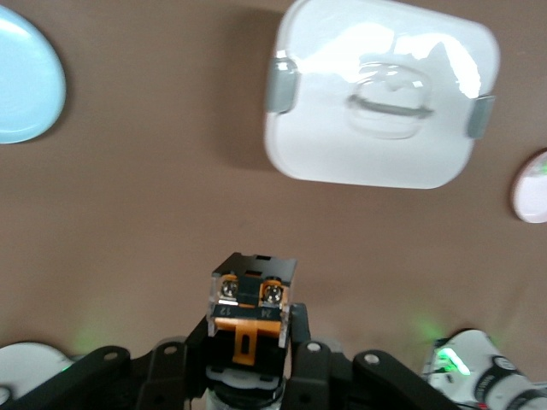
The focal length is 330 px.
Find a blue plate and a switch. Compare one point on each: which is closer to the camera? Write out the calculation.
Blue plate: at (21, 77), depth: about 47.1 cm
Switch: at (252, 299), depth: about 12.0 cm
Depths: 12.0 < 47.1
Closer: switch
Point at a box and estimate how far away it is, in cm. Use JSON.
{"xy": [380, 97], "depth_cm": 44.5}
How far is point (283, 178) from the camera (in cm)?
62.2
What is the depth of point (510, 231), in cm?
80.7
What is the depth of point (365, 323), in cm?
80.5
